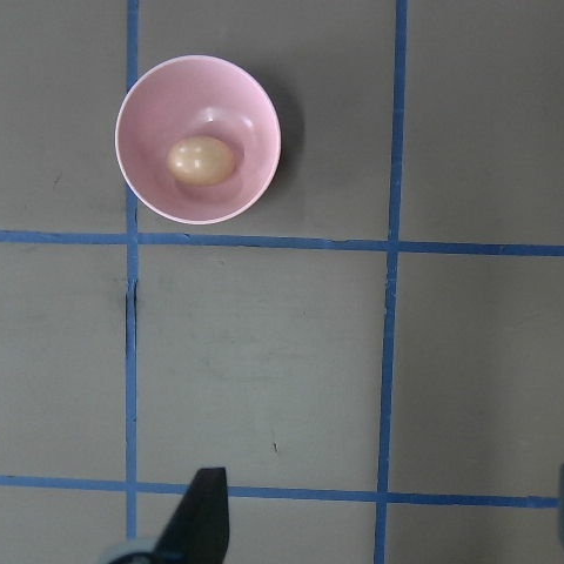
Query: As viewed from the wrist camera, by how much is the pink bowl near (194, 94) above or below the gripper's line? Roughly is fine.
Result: Up 19 centimeters.
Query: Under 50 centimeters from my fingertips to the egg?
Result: Yes.
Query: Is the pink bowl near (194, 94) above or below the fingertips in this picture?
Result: Above.
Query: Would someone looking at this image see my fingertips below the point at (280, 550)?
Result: No.
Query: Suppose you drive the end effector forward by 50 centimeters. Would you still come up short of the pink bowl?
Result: No.
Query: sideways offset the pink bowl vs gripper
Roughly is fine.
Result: Left 14 centimeters.
